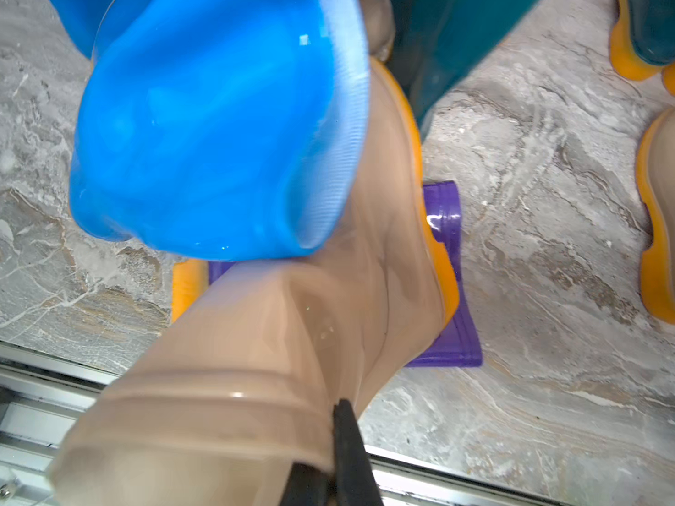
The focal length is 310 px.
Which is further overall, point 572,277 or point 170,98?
point 572,277

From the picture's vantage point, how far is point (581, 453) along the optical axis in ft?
0.988

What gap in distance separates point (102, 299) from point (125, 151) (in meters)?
0.174

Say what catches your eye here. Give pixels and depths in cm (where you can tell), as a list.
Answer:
- flat purple boot (453, 344): 29.1 cm
- fallen blue boot (220, 130)
- beige boot (243, 354)

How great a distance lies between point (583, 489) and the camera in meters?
0.295

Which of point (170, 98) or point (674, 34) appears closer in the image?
point (170, 98)

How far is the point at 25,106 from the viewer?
331 millimetres

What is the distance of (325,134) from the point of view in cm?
14.6

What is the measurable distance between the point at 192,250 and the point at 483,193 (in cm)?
31.4

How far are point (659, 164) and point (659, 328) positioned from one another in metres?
0.169

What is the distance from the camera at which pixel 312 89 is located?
0.485ft

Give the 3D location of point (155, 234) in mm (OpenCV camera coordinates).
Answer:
(-104, -10, 173)

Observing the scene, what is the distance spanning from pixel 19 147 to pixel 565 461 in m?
0.626

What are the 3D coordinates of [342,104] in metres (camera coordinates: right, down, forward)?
(0.002, -0.067, 0.145)

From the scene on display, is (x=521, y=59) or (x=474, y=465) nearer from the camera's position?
(x=474, y=465)

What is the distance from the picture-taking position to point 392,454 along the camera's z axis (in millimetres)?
287

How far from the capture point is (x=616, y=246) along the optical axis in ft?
1.146

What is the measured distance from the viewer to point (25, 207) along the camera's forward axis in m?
0.306
